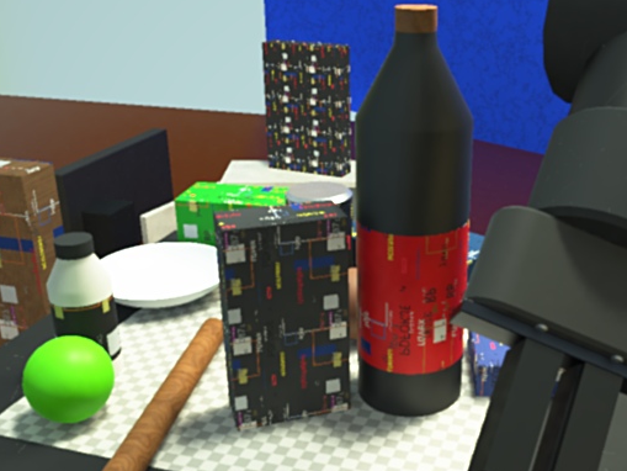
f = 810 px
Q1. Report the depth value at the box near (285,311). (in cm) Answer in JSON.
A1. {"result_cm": 60.5}

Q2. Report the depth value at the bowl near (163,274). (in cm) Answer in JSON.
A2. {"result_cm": 91.0}

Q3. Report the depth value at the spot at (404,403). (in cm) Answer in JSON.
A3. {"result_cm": 63.3}

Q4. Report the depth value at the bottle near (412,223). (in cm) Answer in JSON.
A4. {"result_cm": 57.8}

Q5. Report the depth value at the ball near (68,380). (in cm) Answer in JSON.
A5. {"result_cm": 61.9}

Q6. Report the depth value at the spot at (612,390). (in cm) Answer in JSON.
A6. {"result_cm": 31.5}

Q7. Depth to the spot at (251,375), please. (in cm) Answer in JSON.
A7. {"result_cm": 61.7}

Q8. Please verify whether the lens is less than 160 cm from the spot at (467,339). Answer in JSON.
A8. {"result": true}

